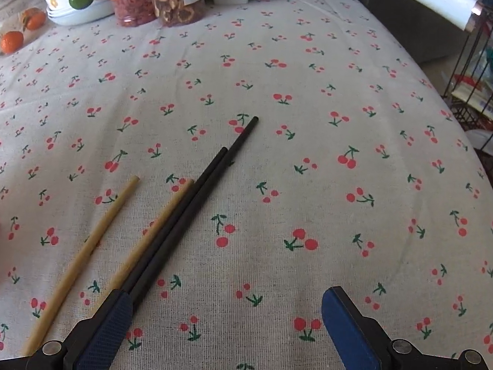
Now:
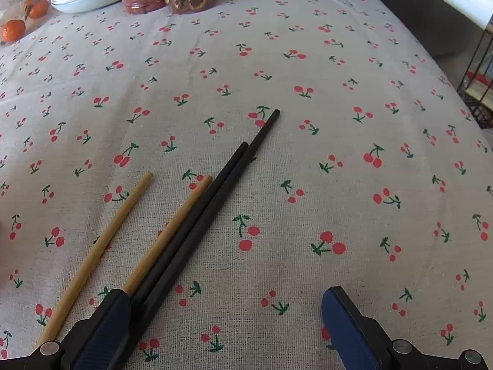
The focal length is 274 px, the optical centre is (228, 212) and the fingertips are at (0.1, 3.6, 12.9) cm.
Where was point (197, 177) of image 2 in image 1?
[180, 180]
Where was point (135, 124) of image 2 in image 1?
[125, 133]
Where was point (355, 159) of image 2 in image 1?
[330, 161]
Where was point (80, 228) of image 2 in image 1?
[73, 228]
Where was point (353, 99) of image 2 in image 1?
[330, 105]
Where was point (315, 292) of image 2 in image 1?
[288, 285]
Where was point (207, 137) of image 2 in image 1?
[190, 143]
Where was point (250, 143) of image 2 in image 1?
[229, 148]
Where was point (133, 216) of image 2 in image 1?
[121, 217]
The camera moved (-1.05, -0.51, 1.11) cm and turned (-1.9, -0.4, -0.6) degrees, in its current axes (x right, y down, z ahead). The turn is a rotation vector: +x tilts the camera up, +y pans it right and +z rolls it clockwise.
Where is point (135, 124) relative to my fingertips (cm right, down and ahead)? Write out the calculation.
In image 1: (125, 133)
Lens distortion: too large to triangulate
Estimated depth ≈ 16.6 cm
Right of the camera ≈ -6.1 cm
Down from the camera ≈ -5.8 cm
Offset = (right, down, depth) - fingertips = (-6.1, -5.8, 16.6) - (0.1, 3.6, 12.9) = (-6.2, -9.4, 3.7) cm
Between the fingers? no
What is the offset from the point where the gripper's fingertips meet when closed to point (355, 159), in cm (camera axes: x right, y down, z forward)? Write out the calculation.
In image 1: (330, 161)
Lens distortion: too large to triangulate
Estimated depth ≈ 14.5 cm
Right of the camera ≈ 7.4 cm
Down from the camera ≈ -3.1 cm
Offset = (right, down, depth) - fingertips = (7.4, -3.1, 14.5) - (0.1, 3.6, 12.9) = (7.3, -6.7, 1.6) cm
Between the fingers? no
